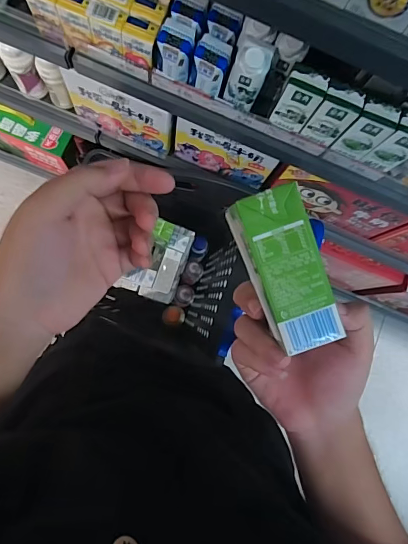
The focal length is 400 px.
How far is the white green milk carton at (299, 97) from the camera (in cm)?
58.9
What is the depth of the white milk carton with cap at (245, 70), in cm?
59.5
